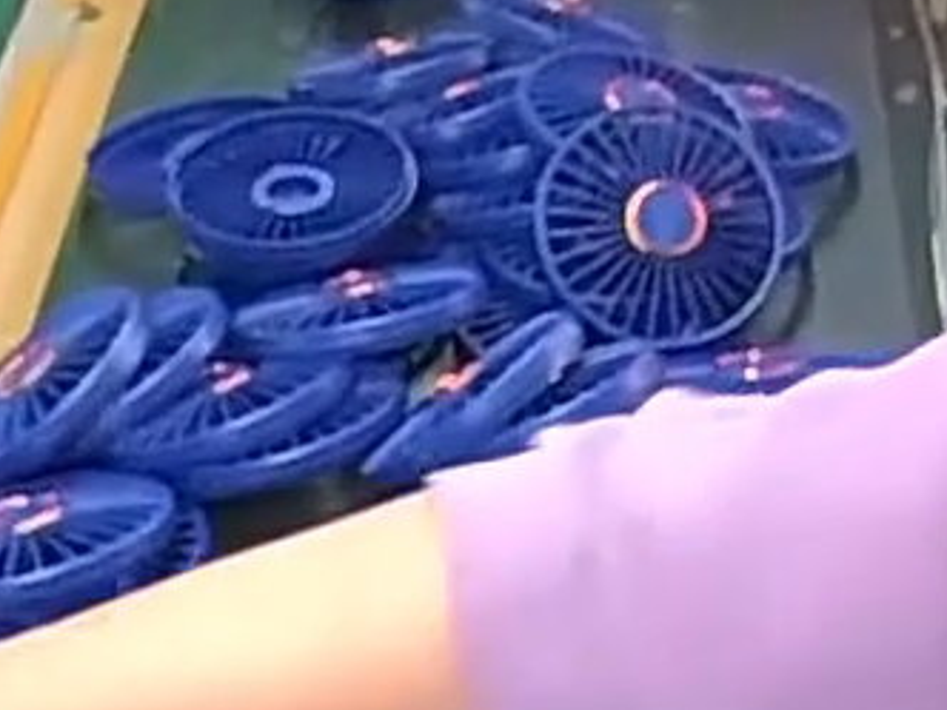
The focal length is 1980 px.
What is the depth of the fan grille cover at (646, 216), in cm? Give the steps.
Edge pixels: (533, 230), (788, 230)
Actual size ≈ 9.1 cm
Apparent size = 788 − 533 = 255 px
Distance from the camera = focal length × actual size ÷ apparent size = 1980 × 9.1 ÷ 255 = 70.7 cm
